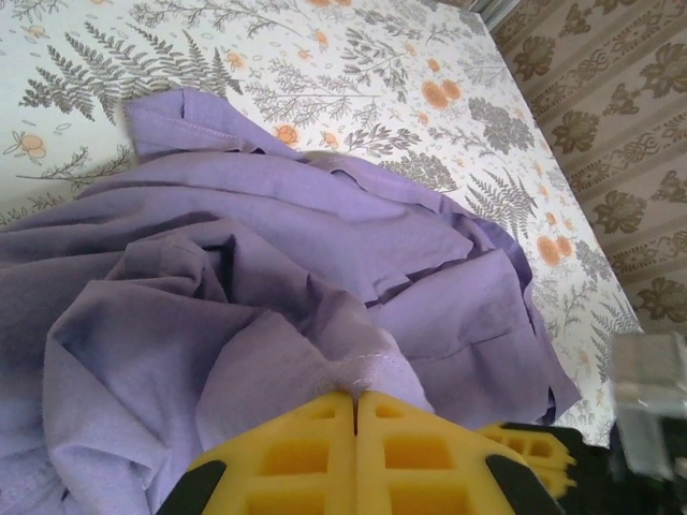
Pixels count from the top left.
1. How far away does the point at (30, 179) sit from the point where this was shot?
roughly 24.8 centimetres
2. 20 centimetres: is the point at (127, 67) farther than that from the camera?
yes
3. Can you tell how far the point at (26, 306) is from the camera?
roughly 18.4 centimetres
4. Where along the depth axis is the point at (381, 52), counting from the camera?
roughly 48.7 centimetres
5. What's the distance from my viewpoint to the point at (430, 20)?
roughly 57.8 centimetres
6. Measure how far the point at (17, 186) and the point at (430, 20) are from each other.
roughly 54.0 centimetres
